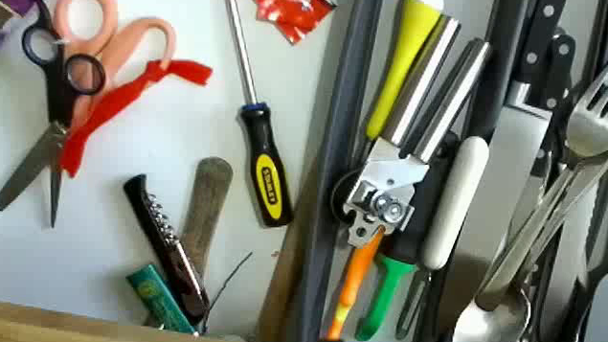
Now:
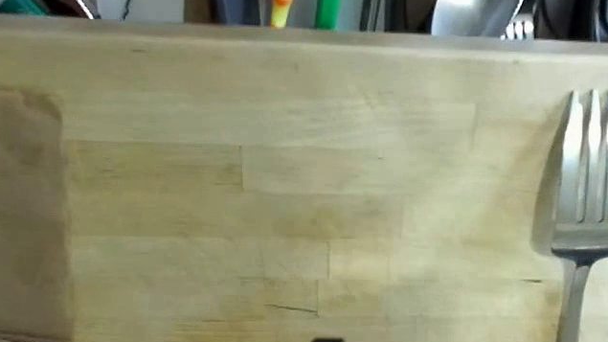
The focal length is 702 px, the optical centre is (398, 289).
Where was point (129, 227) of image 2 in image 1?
out of view
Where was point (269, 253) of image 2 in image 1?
out of view
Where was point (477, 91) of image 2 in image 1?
out of view
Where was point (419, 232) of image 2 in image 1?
out of view
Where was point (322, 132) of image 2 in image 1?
out of view
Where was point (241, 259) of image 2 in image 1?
out of view
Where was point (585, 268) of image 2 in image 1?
out of view
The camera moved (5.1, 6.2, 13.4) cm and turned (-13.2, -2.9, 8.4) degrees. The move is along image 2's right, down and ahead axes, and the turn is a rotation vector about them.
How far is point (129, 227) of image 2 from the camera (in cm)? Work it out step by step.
Same point in image 1: out of view, so can't triangulate
Estimated depth ≈ 33.0 cm
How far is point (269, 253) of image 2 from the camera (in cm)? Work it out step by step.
Same point in image 1: out of view, so can't triangulate
Estimated depth ≈ 34.4 cm
